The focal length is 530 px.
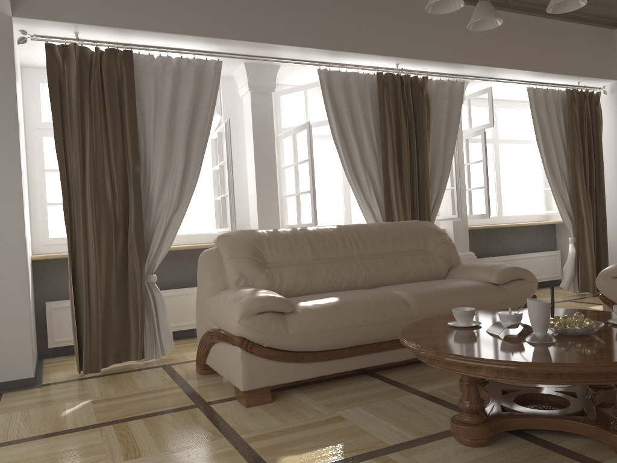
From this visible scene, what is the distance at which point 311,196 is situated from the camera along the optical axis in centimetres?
458

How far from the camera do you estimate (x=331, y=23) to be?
169 inches

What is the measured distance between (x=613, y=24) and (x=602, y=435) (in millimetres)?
5274

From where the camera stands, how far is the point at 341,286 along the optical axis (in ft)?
11.5

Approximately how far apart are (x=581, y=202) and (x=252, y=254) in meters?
4.01

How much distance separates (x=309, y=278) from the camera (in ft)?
11.1

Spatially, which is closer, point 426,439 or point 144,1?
point 426,439

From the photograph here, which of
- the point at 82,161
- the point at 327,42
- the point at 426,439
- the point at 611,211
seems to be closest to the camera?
the point at 426,439

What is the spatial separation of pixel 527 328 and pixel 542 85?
13.4 feet

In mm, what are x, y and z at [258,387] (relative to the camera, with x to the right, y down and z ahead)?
(-253, 797, 2724)

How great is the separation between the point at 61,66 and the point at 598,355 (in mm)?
3487

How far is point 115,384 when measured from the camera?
325cm

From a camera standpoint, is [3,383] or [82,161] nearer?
[3,383]

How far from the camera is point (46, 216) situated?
14.0 ft

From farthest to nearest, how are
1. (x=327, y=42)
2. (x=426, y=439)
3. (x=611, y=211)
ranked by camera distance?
(x=611, y=211) → (x=327, y=42) → (x=426, y=439)

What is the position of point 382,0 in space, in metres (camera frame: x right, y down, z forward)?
(0.62, -1.95, 4.52)

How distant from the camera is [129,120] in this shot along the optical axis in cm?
371

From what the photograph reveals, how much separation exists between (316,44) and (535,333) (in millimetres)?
2981

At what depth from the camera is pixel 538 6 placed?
5152 mm

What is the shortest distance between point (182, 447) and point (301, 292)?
135cm

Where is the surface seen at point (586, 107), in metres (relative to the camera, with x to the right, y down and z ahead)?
(3.01, -1.34, 5.79)

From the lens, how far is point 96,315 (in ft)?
11.6

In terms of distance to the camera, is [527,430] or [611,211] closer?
[527,430]
